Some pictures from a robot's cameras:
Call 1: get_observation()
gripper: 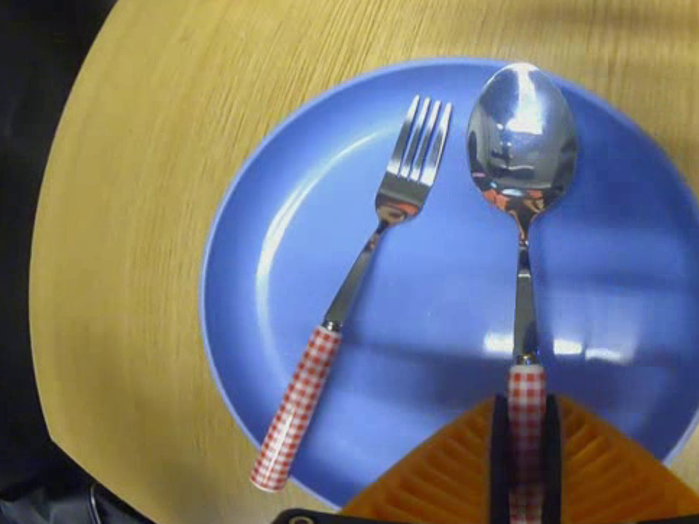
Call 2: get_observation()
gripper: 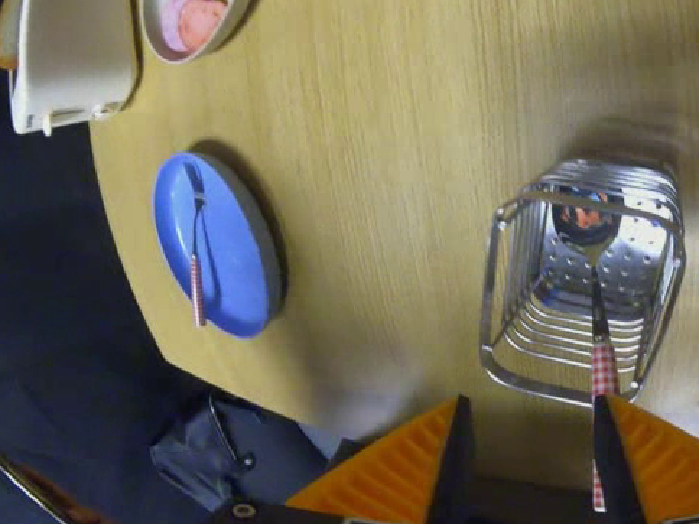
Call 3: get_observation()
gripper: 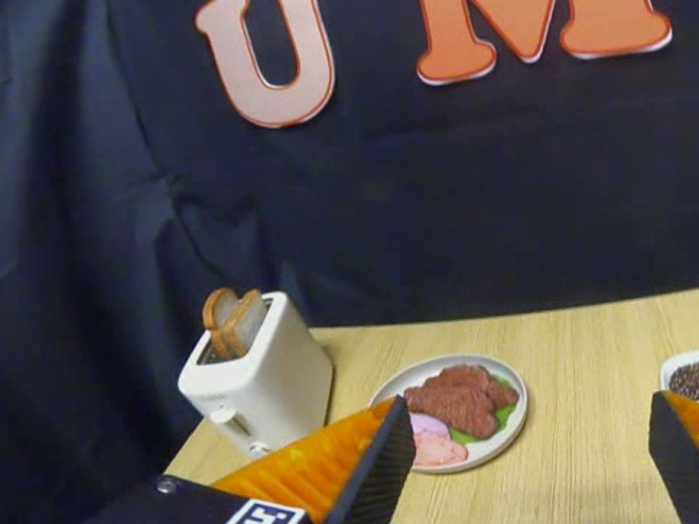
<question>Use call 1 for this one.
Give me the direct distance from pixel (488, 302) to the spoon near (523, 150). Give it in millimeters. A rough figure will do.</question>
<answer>67 mm</answer>
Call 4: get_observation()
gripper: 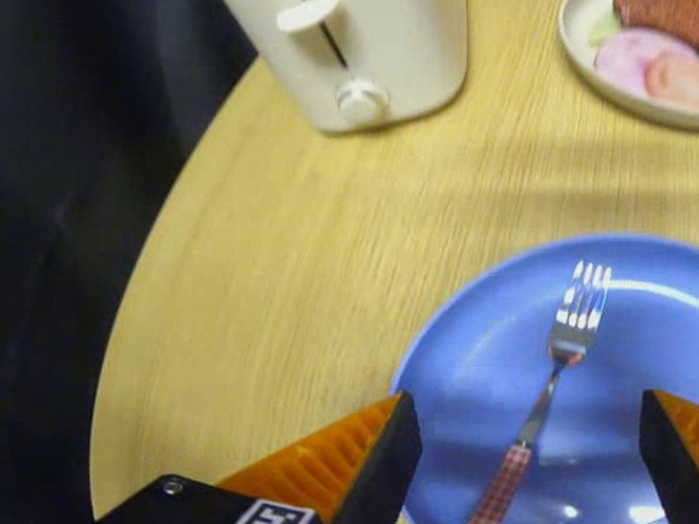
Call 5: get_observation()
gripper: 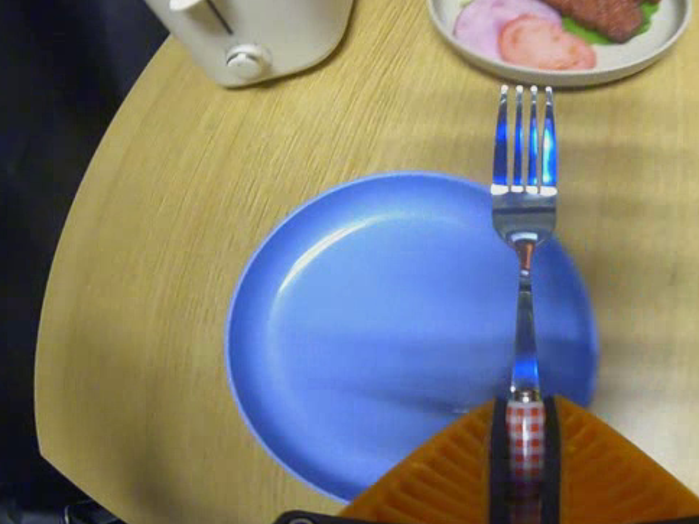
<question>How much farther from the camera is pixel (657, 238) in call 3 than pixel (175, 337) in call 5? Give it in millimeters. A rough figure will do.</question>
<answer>292 mm</answer>
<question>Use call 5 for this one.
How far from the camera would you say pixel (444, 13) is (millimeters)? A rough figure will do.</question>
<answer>302 mm</answer>
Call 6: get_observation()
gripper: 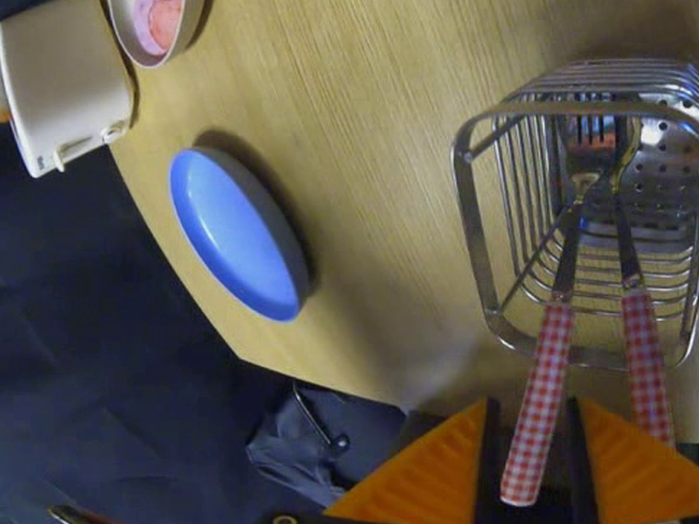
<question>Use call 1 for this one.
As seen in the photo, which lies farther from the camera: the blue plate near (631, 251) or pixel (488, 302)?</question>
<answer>Pixel (488, 302)</answer>
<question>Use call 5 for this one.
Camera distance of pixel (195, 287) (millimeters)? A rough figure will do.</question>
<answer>326 mm</answer>
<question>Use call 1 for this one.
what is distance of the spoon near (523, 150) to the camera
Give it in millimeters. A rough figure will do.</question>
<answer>147 mm</answer>
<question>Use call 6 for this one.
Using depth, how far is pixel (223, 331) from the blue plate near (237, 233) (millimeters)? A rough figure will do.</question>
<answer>391 mm</answer>
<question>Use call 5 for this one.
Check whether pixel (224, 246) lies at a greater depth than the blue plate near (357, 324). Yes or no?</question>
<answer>Yes</answer>
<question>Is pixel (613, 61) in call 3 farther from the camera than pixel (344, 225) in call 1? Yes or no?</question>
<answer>Yes</answer>
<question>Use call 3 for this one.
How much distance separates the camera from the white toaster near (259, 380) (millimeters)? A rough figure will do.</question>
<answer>512 mm</answer>
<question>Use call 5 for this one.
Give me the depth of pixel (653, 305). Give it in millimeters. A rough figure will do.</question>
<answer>210 mm</answer>
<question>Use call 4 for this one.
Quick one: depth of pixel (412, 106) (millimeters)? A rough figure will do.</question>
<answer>298 mm</answer>
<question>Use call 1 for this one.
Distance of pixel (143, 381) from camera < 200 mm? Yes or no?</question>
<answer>No</answer>
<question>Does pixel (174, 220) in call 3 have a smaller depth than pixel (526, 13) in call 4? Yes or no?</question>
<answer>No</answer>
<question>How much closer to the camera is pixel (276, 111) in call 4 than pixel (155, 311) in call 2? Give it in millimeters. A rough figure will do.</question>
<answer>332 mm</answer>
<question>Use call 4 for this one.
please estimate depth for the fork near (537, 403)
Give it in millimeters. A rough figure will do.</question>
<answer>195 mm</answer>
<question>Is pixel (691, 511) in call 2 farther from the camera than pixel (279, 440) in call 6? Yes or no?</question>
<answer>No</answer>
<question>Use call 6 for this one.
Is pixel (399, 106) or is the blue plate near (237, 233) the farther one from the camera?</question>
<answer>The blue plate near (237, 233)</answer>
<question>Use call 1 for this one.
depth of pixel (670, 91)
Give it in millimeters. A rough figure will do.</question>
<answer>147 mm</answer>
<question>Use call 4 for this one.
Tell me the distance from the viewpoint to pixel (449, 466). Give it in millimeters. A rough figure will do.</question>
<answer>199 mm</answer>
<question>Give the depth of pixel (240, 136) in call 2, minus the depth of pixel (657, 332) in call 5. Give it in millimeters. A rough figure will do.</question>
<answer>200 mm</answer>
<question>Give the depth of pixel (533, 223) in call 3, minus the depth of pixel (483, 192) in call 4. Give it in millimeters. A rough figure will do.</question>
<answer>437 mm</answer>
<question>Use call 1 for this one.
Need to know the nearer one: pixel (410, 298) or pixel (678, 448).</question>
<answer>Pixel (678, 448)</answer>
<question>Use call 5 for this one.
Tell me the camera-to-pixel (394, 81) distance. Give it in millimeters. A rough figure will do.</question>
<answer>315 mm</answer>
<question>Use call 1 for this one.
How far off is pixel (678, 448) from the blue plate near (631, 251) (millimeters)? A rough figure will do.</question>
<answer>84 mm</answer>
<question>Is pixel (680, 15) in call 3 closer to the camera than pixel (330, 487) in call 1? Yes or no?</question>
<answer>No</answer>
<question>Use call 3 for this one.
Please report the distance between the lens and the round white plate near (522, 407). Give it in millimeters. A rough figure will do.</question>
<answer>482 mm</answer>
